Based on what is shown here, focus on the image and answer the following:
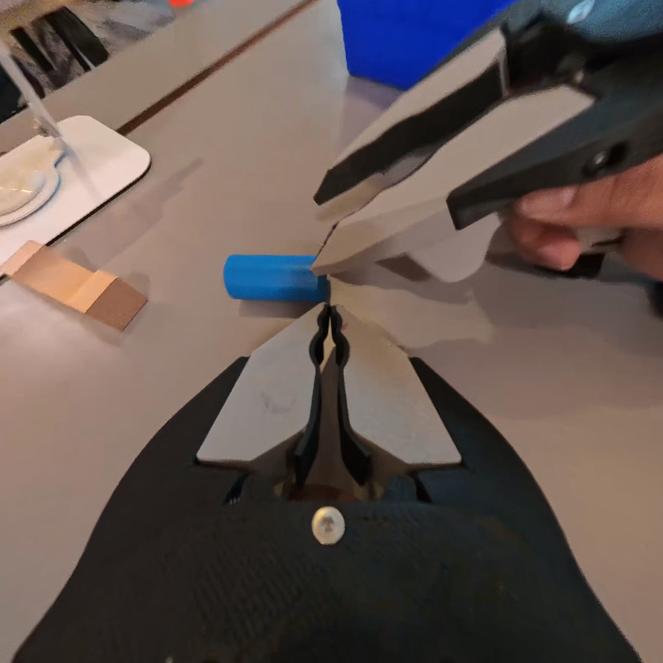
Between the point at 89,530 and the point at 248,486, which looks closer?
the point at 248,486

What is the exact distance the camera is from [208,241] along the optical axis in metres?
0.22

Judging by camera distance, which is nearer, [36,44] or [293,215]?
[293,215]

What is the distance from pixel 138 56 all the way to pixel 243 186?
0.32 metres

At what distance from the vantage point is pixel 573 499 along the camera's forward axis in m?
0.13

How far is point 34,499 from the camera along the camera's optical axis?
15.5 cm

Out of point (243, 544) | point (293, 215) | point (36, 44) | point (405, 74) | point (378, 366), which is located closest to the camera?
point (243, 544)

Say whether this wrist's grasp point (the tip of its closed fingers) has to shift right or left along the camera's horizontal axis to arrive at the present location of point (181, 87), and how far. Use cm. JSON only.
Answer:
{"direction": "left", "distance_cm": 17.4}

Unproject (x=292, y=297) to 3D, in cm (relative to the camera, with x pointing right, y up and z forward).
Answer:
(-2.5, 2.2, 17.8)

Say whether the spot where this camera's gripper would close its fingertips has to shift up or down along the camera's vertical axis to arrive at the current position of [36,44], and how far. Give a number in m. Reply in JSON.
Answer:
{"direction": "up", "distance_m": 1.508}

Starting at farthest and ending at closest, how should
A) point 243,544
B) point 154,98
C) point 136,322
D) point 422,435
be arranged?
point 154,98
point 136,322
point 422,435
point 243,544

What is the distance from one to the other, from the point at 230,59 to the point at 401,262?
1.185 ft

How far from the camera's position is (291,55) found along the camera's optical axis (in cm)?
32.7

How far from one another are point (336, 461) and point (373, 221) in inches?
4.71

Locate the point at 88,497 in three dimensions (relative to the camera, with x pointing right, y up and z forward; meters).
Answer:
(-0.133, -0.091, 0.153)

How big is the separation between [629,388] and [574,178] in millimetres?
137

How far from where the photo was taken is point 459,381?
0.16 metres

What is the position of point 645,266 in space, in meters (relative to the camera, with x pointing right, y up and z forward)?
(0.148, 0.031, 0.131)

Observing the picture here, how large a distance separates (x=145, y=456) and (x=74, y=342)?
191 mm

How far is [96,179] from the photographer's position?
0.26 meters

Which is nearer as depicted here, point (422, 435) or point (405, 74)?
point (422, 435)

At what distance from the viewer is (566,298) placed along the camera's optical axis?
6.74 inches

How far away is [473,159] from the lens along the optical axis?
88 millimetres

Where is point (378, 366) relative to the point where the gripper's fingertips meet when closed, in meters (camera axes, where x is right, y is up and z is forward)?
(0.016, -0.026, -0.060)

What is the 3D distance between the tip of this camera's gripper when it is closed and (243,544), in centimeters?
11.8

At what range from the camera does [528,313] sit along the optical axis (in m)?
0.17

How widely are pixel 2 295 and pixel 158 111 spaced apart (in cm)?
24.3
